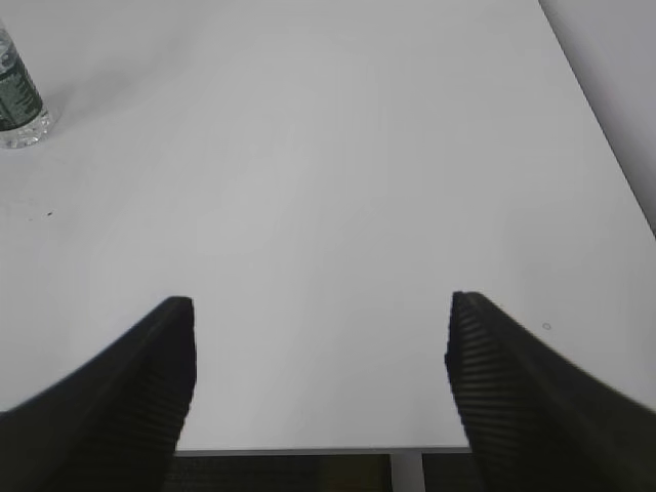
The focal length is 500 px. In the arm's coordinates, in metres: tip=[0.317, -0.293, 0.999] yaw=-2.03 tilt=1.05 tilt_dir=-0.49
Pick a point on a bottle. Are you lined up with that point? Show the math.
Bottle: pixel (26, 120)
Spot straight below the gripper: (297, 491)
Offset right in the picture ≈ -0.244 m
Offset up in the picture ≈ 0.292 m
Picture right, in the arm's axes = (cos(yaw), sin(yaw)) = (cos(-2.03), sin(-2.03)) = (-0.443, -0.896)
Picture up, in the arm's axes = (-sin(yaw), cos(yaw)) = (0.896, -0.443)
Move = offset right * picture right + offset up * picture up = -0.244 * (-0.443, -0.896) + 0.292 * (0.896, -0.443) = (0.370, 0.089) m
New position = tip + move = (0.317, -0.293) + (0.370, 0.089) = (0.687, -0.204) m
Distance to move = sqrt(0.370^2 + 0.089^2) = 0.381 m
Lined up (within 0.02 m)? 0.381 >= 0.02, so no
